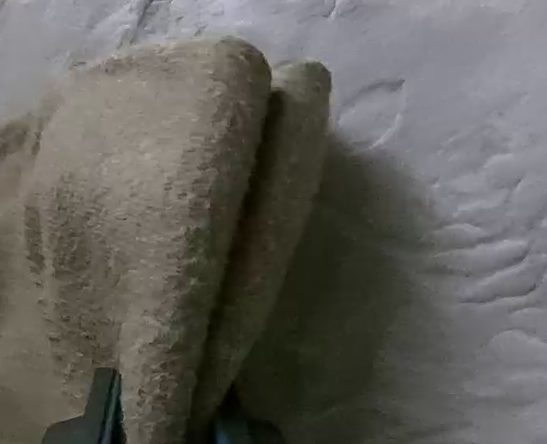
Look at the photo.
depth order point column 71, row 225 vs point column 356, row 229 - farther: Point column 356, row 229
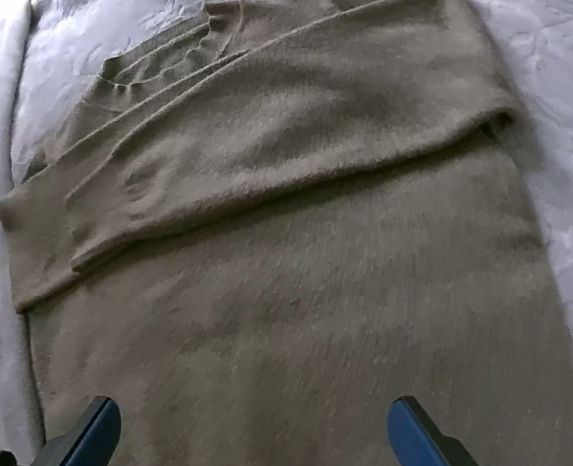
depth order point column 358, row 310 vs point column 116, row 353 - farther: Point column 116, row 353
